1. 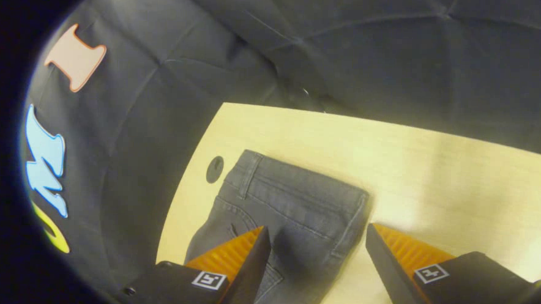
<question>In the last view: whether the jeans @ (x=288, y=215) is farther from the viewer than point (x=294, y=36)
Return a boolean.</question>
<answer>False</answer>
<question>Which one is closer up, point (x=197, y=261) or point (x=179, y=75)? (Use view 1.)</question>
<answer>Point (x=197, y=261) is in front.</answer>
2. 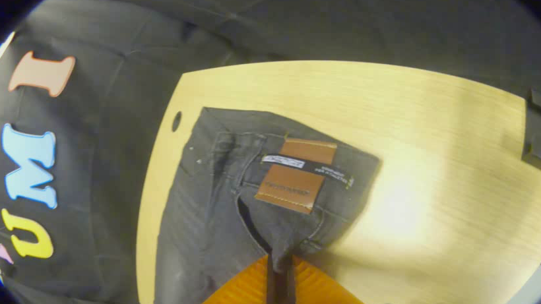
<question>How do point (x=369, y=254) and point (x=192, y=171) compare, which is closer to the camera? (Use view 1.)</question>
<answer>Looks like point (x=369, y=254).</answer>
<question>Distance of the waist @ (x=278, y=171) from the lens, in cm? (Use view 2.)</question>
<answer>Around 17.9 cm.</answer>
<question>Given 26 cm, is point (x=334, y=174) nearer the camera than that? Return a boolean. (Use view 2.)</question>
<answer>True</answer>
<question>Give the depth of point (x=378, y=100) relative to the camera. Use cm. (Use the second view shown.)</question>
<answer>Roughly 16.1 cm.</answer>
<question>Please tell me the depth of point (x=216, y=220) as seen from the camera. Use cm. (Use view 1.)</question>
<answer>It's about 22.9 cm away.</answer>
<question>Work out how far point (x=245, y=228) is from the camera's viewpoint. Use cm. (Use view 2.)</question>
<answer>I'd estimate 19.3 cm.</answer>
